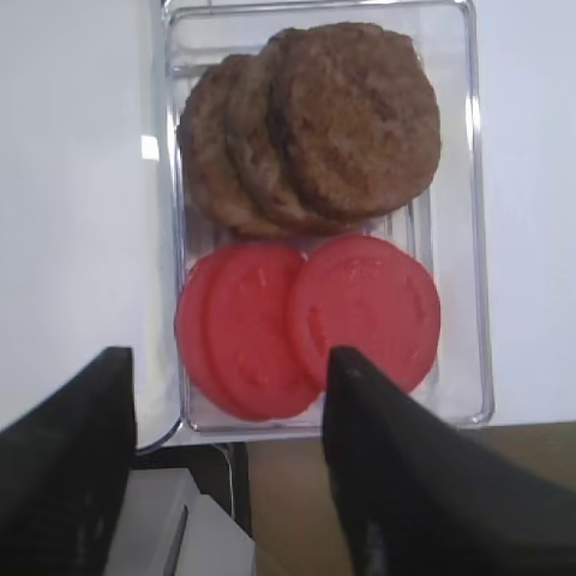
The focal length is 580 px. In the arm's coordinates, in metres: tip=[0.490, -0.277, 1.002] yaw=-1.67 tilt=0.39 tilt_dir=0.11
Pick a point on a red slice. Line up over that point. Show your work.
Red slice: pixel (361, 294)
Going straight down, the gripper lands at: (254, 329)
Gap right in the image ≈ 0.050 m
Gap up in the image ≈ 0.015 m
Image right, in the arm's axes = (cos(yaw), sin(yaw)) = (cos(-1.67), sin(-1.67)) = (-0.099, -0.995)
Image up, in the arm's axes = (-sin(yaw), cos(yaw)) = (0.995, -0.099)
Move = gap right · image right + gap up · image up = 0.050 · (-0.099, -0.995) + 0.015 · (0.995, -0.099) = (0.010, -0.051) m
Goal = tip + move = (0.490, -0.277) + (0.010, -0.051) = (0.500, -0.328) m
Length of the move = √(0.010² + (-0.051)²) = 0.052 m
Lined up before moving (within 0.02 m)? 0.052 ≥ 0.02, so no
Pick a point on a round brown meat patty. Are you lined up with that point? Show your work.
Round brown meat patty: pixel (355, 113)
Going straight down, the gripper lands at: (254, 329)
Gap right in the image ≈ 0.044 m
Gap up in the image ≈ 0.095 m
Image right, in the arm's axes = (cos(yaw), sin(yaw)) = (cos(-1.67), sin(-1.67)) = (-0.099, -0.995)
Image up, in the arm's axes = (-sin(yaw), cos(yaw)) = (0.995, -0.099)
Move = gap right · image right + gap up · image up = 0.044 · (-0.099, -0.995) + 0.095 · (0.995, -0.099) = (0.090, -0.053) m
Goal = tip + move = (0.490, -0.277) + (0.090, -0.053) = (0.580, -0.330) m
Length of the move = √(0.090² + (-0.053)²) = 0.104 m
Lined up (within 0.02 m)? 0.104 ≥ 0.02, so no
